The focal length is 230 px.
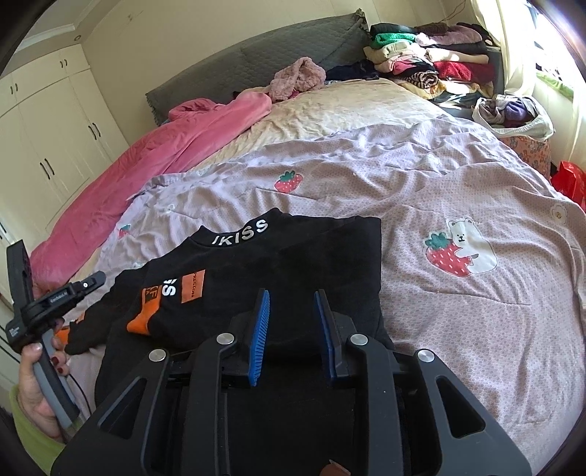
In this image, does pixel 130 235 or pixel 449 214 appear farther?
pixel 130 235

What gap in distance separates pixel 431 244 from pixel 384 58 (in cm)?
152.4

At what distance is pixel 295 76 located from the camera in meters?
1.228

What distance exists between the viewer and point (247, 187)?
0.440 meters

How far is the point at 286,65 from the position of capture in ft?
4.656

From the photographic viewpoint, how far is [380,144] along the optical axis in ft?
1.386

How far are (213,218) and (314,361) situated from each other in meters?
0.322

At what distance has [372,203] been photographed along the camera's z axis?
0.304m

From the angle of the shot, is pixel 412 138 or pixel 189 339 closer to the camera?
pixel 189 339

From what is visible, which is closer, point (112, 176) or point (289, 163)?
point (289, 163)

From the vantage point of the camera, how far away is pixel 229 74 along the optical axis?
4.921 feet

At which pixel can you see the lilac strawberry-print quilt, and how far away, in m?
[458,176], 0.261 m

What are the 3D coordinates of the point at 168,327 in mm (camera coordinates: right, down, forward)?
(-154, 109, 237)

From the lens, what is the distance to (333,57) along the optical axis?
1.318 meters

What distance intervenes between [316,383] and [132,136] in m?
3.072

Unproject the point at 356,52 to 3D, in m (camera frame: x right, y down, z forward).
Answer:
(0.523, -1.502, 1.261)

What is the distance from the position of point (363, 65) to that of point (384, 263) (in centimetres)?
173.1

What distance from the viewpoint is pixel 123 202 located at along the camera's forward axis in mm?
699
